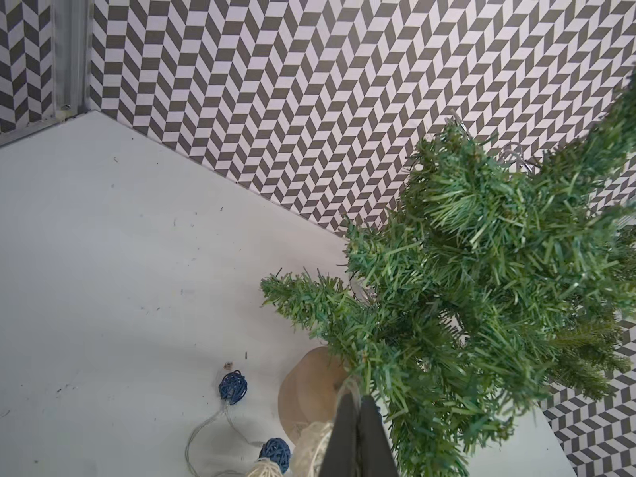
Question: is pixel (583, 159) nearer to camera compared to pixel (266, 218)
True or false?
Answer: true

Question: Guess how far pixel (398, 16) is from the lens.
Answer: 43.9 cm

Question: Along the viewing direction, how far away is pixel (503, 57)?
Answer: 46.9 cm

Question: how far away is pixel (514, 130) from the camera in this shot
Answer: 54.2 cm

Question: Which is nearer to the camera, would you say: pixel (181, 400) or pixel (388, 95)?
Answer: pixel (181, 400)

